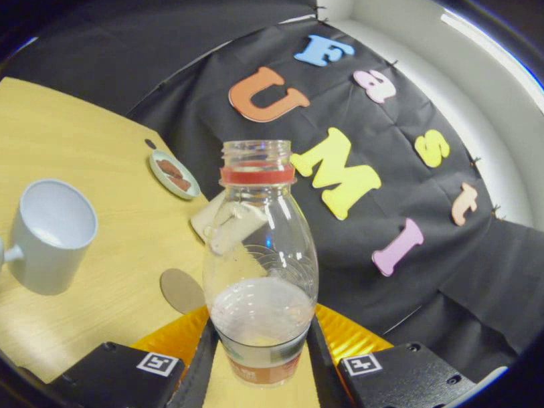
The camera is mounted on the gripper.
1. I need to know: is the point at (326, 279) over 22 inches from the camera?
yep
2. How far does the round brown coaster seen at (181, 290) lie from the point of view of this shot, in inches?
11.9
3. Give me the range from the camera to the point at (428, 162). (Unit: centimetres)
91.5
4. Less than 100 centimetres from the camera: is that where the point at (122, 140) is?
yep
